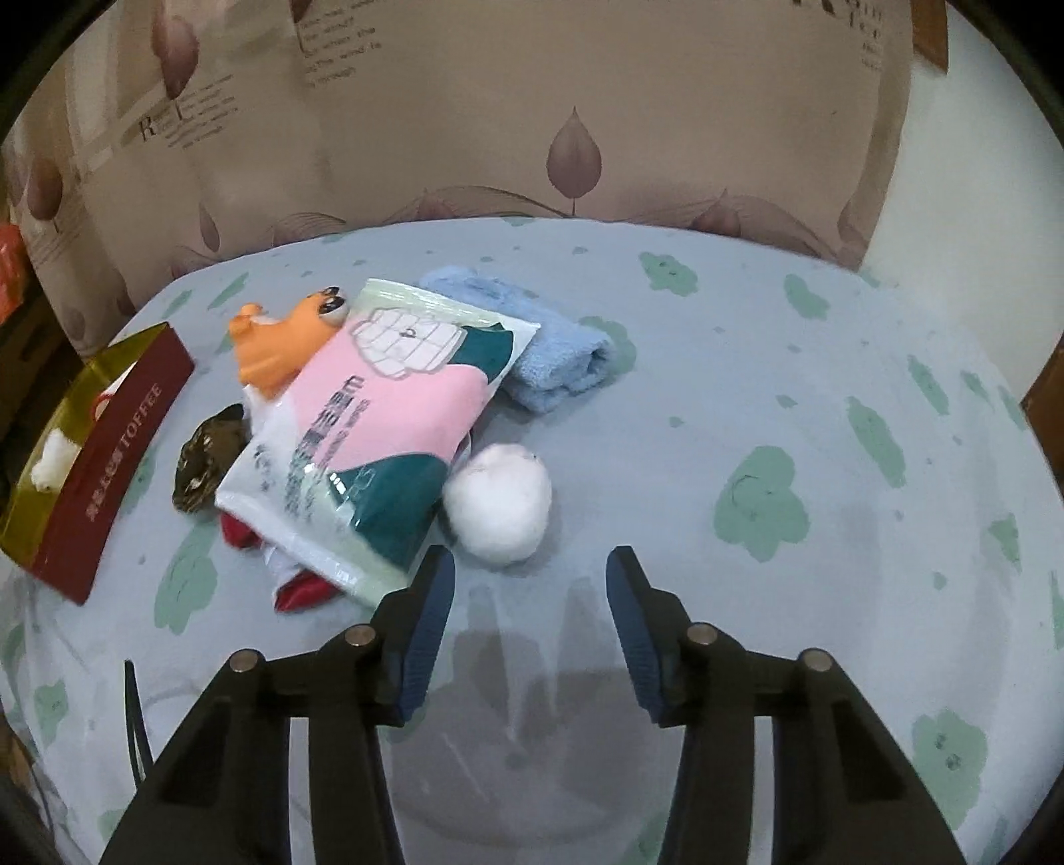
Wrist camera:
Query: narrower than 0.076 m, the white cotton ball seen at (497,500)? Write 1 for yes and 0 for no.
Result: 1
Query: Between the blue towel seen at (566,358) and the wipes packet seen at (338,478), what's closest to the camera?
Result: The wipes packet.
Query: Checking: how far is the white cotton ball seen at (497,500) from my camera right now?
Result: 0.137 m.
